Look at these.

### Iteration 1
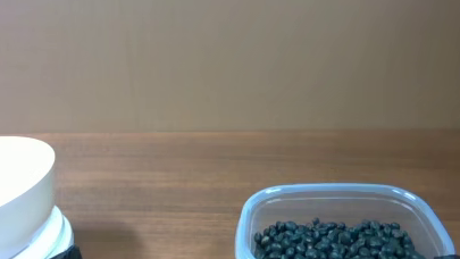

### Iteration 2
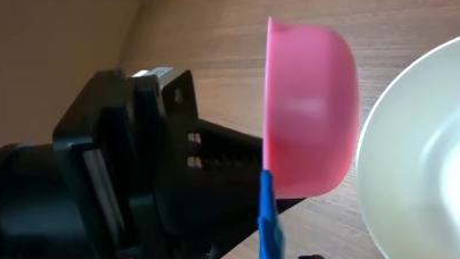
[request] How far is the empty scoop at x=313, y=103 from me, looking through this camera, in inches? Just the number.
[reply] 4.6
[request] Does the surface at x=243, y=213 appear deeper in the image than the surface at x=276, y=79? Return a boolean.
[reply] true
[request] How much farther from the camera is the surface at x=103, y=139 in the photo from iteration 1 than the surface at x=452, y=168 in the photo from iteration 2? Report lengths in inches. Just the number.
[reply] 15.2
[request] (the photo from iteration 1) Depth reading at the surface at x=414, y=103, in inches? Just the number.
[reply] 22.9
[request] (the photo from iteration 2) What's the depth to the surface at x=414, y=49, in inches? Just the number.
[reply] 13.8
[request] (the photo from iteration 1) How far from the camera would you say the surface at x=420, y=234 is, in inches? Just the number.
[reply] 11.5
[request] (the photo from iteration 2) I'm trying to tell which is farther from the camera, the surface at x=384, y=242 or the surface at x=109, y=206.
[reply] surface at x=384, y=242
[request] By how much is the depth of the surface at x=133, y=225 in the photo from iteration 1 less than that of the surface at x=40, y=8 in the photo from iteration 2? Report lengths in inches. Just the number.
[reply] 11.9
